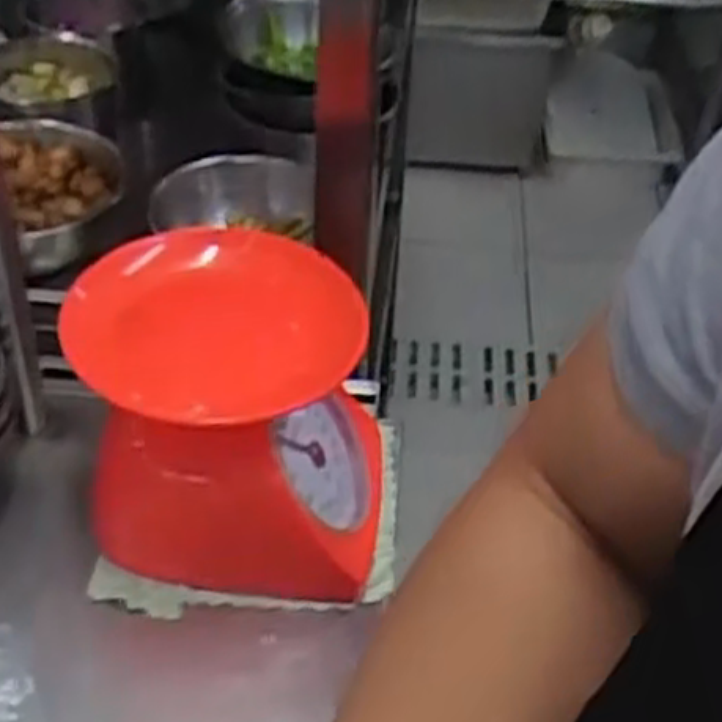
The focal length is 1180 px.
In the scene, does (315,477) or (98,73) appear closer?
(315,477)

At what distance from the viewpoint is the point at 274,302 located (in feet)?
2.281

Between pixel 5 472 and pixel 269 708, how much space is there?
0.284 meters

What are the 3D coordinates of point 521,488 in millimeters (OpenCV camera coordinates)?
(56, 44, 410)

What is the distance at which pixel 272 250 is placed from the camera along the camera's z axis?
28.49 inches

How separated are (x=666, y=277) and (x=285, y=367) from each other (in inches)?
13.12

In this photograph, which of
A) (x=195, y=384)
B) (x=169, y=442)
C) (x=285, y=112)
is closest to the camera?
(x=195, y=384)

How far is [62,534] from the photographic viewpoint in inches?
30.10

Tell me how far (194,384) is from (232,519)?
108 millimetres

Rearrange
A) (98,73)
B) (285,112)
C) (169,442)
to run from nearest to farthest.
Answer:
1. (169,442)
2. (285,112)
3. (98,73)

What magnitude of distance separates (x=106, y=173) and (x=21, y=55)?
21.3cm

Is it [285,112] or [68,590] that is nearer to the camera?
[68,590]

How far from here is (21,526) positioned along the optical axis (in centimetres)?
77.9

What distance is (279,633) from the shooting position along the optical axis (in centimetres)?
69.9

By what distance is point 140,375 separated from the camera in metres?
0.625

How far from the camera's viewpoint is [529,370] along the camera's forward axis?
2617 mm

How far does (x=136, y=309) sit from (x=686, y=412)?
39.6 centimetres

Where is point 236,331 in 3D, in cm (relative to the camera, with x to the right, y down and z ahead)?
(-7.2, -1.7, 67.6)

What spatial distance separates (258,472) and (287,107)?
44.0cm

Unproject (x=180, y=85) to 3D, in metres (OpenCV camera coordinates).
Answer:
(-0.171, -0.260, 1.113)

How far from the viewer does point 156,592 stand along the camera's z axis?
2.343 feet

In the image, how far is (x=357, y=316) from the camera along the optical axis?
655mm
